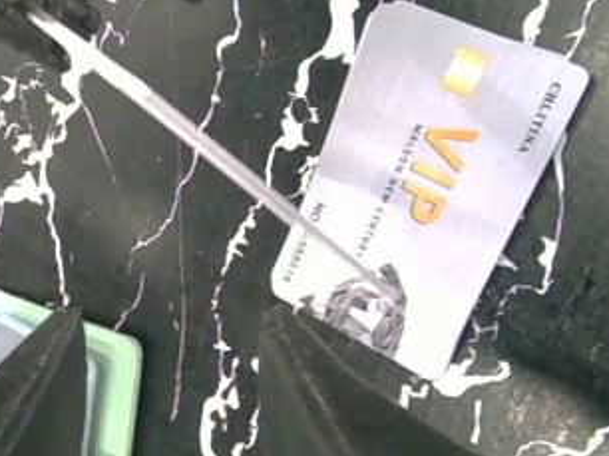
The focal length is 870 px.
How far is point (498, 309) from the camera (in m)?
0.219
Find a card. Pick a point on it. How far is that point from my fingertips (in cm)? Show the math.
Where the fingertips would meet: at (169, 322), depth ≈ 14.9 cm
Card: at (456, 104), depth ≈ 21.7 cm
Ahead = object depth − fingertip depth = 21.7 − 14.9 = 6.8 cm
Right of the fingertips ≈ 7.1 cm
Down from the fingertips ≈ -4.6 cm
Total distance = √(ahead² + right² + down²) = √(6.8² + 7.1² + (-4.6)²) = 10.9 cm
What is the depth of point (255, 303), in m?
0.260
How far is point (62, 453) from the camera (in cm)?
11.7
